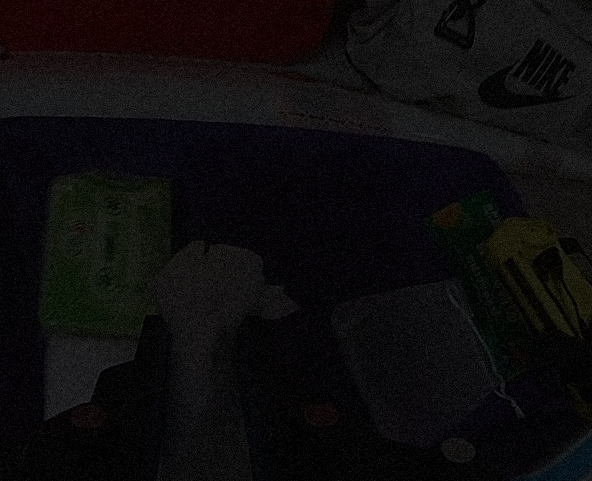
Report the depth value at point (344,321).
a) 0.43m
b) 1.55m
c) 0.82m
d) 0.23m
d
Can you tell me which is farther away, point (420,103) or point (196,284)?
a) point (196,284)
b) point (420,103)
b
